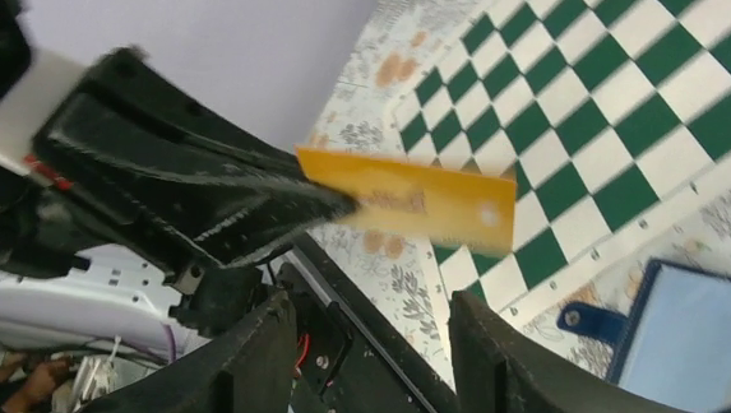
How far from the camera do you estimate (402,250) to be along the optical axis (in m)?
0.542

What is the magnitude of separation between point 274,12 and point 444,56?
0.325m

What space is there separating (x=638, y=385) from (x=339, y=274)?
0.362 metres

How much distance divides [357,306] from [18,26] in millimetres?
411

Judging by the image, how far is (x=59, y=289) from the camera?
1.715 ft

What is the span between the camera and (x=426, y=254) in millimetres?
509

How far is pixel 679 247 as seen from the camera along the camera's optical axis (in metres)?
0.328

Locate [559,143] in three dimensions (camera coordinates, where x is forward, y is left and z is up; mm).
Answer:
(429, -151, 49)

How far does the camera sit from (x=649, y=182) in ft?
1.170

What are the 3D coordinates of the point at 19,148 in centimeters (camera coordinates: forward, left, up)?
(22.7, 14.1, 2.4)

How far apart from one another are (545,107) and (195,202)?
1.023 feet

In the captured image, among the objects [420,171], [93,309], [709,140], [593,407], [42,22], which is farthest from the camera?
[93,309]

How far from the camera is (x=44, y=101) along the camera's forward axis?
0.771 feet

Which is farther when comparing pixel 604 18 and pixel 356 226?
pixel 604 18

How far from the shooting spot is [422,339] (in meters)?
0.476

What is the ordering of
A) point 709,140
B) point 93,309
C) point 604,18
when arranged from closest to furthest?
point 709,140, point 604,18, point 93,309

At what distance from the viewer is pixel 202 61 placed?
788mm

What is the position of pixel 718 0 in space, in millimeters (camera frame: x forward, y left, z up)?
(362, -233, 136)

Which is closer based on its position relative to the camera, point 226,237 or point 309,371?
point 226,237

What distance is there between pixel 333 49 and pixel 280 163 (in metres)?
0.666

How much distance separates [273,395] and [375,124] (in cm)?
56.7

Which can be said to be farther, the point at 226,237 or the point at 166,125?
the point at 226,237

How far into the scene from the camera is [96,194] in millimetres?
233
